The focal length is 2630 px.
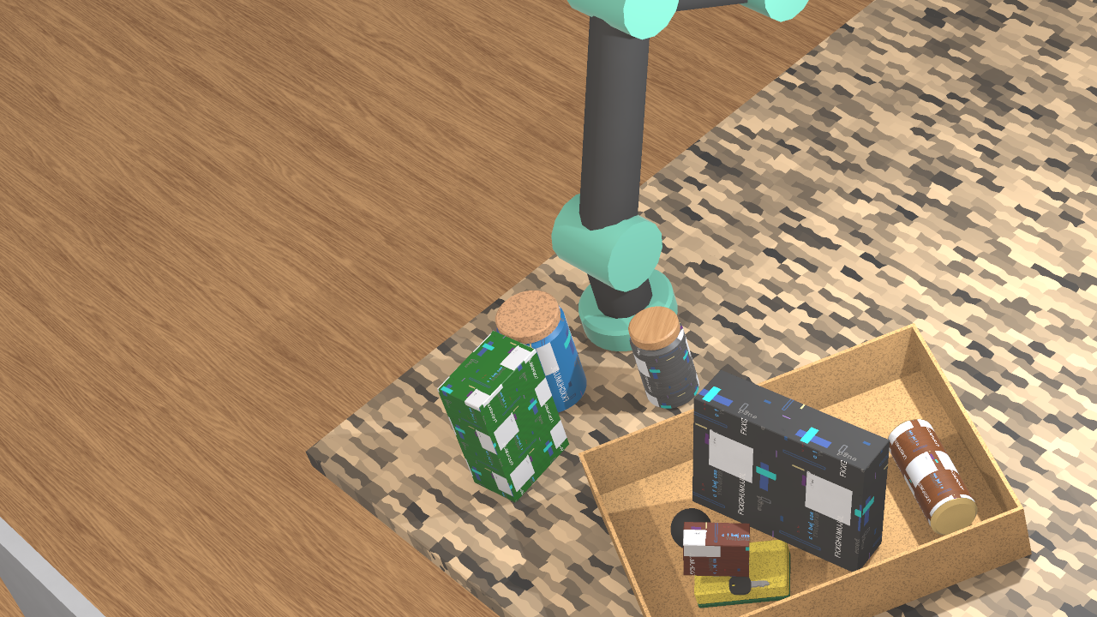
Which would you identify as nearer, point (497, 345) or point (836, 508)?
point (836, 508)

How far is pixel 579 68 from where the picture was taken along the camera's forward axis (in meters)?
4.62

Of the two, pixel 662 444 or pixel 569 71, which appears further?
pixel 569 71

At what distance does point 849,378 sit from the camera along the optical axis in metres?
2.94

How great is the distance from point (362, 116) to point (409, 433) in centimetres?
166.4

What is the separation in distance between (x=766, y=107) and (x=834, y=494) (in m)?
0.77

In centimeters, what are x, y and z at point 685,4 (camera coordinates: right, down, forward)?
(15.2, -33.7, 291.9)

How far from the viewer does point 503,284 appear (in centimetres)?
428.5

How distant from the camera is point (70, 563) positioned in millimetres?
4080

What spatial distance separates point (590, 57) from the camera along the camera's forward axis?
2.92 metres

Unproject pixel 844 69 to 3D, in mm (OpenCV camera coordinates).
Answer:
(378, -305, 3359)

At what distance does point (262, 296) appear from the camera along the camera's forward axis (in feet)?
14.46

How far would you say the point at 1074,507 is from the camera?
2781mm

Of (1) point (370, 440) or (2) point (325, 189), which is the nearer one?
(1) point (370, 440)

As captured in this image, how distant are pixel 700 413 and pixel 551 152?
176.7 centimetres

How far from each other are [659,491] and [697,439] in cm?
15.9

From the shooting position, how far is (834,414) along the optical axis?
2951mm

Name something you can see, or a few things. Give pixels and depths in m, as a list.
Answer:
- jar (662, 357): 2.955 m
